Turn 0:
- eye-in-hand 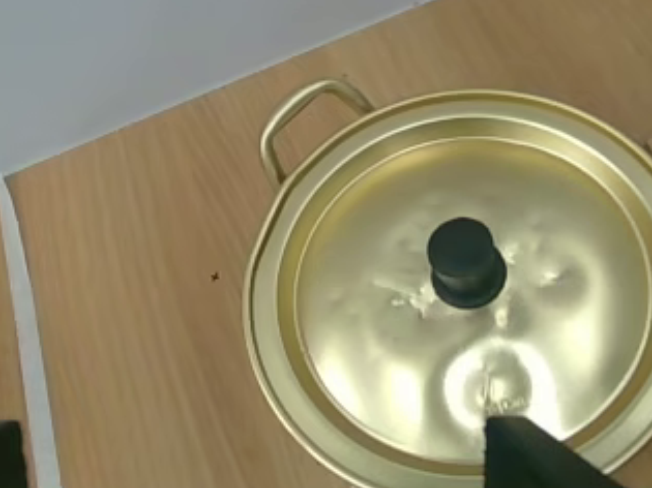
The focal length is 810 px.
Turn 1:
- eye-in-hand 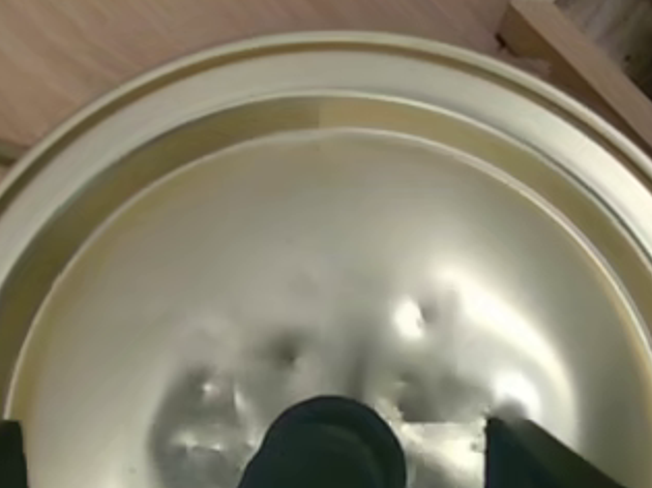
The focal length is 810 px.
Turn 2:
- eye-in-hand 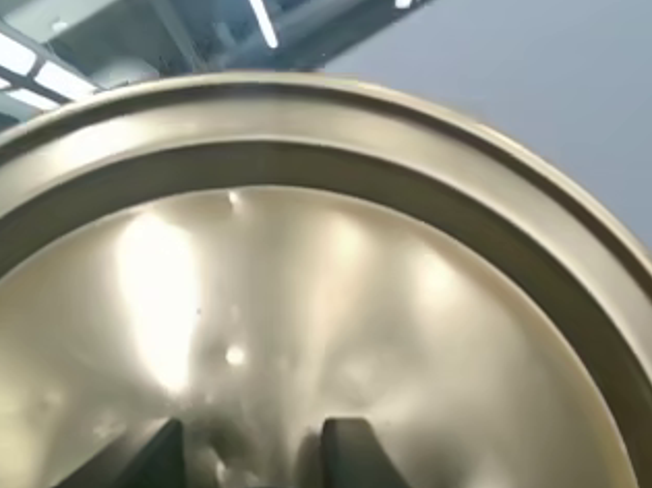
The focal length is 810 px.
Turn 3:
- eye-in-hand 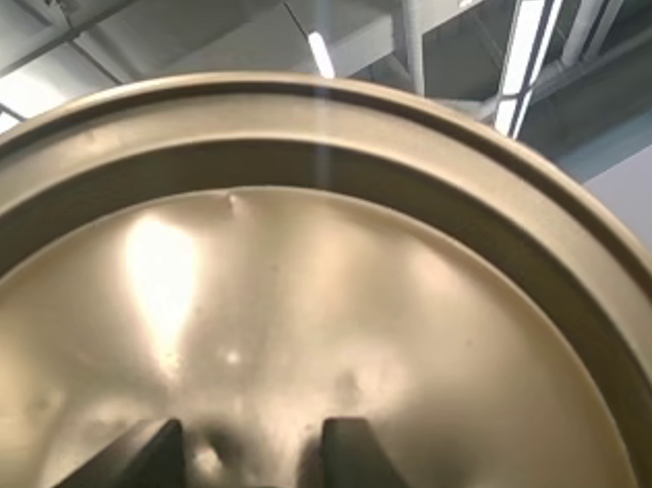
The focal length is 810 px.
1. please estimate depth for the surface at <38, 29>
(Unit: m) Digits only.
1.777
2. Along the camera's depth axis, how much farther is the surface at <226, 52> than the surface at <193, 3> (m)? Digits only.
0.303
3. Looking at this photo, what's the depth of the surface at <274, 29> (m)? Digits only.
2.268
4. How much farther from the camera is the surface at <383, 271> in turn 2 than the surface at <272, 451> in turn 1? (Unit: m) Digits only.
0.023
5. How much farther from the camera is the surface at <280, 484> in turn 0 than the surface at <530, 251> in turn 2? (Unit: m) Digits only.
0.207
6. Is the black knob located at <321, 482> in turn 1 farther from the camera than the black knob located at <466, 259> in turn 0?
No.
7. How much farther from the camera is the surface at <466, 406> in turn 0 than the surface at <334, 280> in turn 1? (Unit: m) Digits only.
0.124
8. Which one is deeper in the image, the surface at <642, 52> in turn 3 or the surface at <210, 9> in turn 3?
surface at <642, 52> in turn 3
